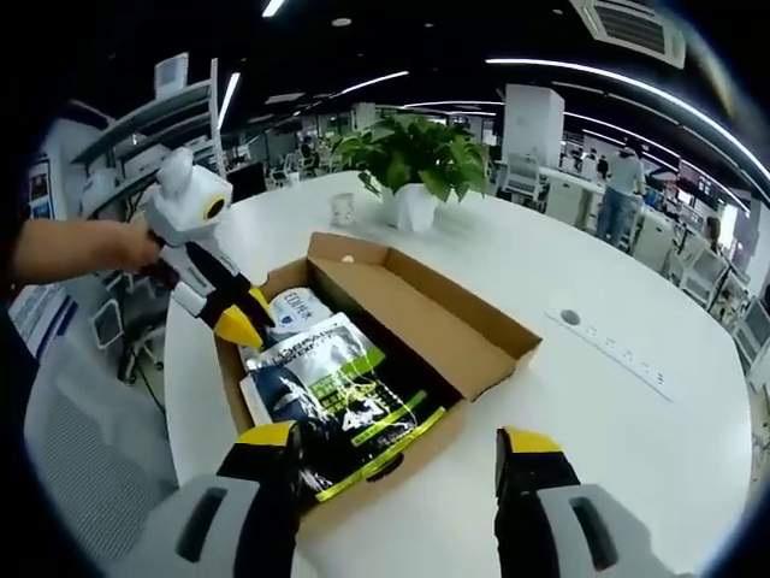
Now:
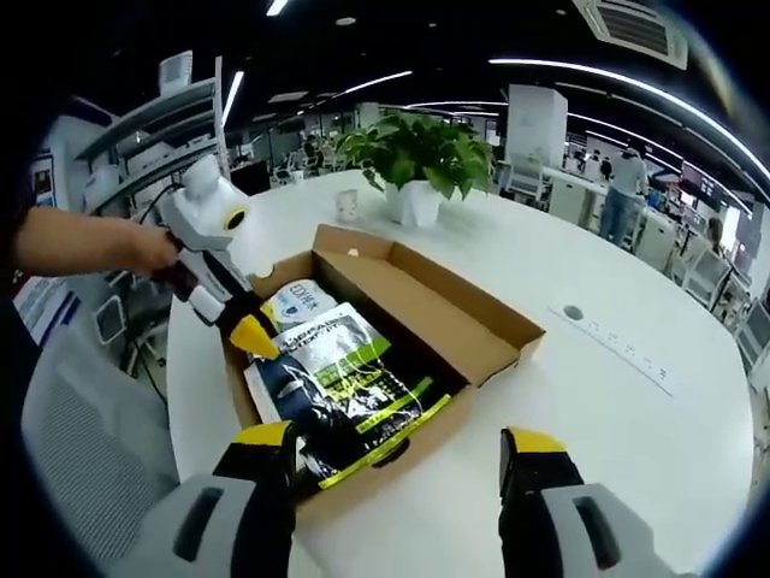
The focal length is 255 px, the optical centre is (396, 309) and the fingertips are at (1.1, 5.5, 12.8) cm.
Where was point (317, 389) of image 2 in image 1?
[312, 401]
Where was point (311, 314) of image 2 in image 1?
[305, 324]
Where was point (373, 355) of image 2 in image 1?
[368, 367]
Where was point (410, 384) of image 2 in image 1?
[405, 397]
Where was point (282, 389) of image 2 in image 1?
[278, 401]
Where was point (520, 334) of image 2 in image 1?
[516, 342]
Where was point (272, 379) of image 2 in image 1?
[268, 391]
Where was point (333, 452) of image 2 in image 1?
[329, 465]
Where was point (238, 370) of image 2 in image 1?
[235, 382]
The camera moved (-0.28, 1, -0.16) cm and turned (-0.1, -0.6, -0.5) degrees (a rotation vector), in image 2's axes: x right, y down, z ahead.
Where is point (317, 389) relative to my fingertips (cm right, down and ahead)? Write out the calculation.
Match in image 1: (312, 401)
Lens distortion: too large to triangulate
Depth ~ 19.4 cm
Right of the camera ~ -6.5 cm
Down from the camera ~ 6.5 cm
From the fingertips = (right, down, depth) - fingertips = (-6.5, 6.5, 19.4) - (1.1, 5.5, 12.8) = (-7.6, 1.0, 6.6) cm
Between the fingers? no
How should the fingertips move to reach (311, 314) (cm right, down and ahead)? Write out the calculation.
Match in image 1: (305, 324)
Lens distortion: small
Without the rotation = (305, 324) rotated by (0.1, 0.6, 0.5) degrees = (308, 323)
Shift in y = 323 - 314 = 9 px, too small to triangulate
Depth ~ 26.5 cm
Right of the camera ~ -9.3 cm
Down from the camera ~ 0.6 cm
From the fingertips = (right, down, depth) - fingertips = (-9.3, 0.6, 26.5) - (1.1, 5.5, 12.8) = (-10.4, -4.9, 13.7) cm
Between the fingers? no
